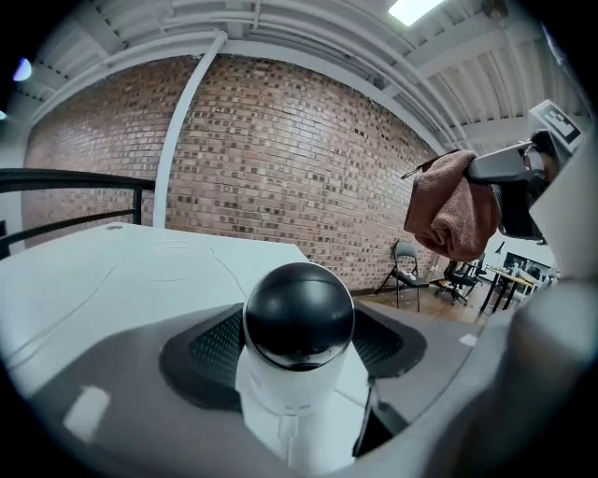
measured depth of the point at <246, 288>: 24.4 centimetres
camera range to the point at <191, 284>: 20.9 centimetres
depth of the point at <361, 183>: 131.7 centimetres
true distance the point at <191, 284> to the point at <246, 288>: 10.1 centimetres
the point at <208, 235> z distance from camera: 46.6 centimetres
